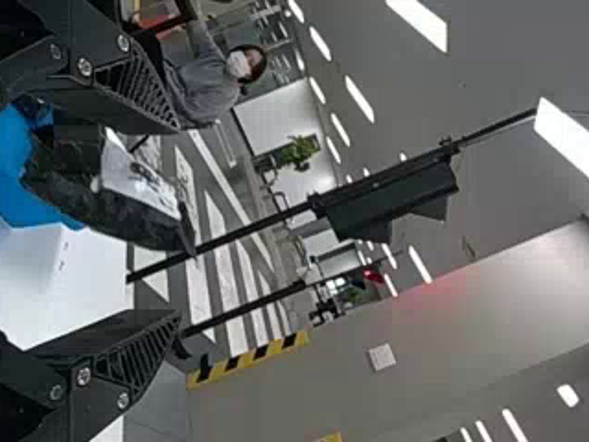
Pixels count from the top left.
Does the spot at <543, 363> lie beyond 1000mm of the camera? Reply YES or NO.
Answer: YES.
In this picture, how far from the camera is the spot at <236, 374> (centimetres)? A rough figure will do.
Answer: Approximately 247cm.
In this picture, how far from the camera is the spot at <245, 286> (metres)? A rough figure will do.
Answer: Approximately 5.09m.
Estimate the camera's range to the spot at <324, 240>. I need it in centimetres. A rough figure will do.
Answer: Approximately 1127cm.
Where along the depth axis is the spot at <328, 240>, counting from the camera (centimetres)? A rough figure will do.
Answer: Approximately 1125cm.
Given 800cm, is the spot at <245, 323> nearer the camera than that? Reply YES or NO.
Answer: YES.
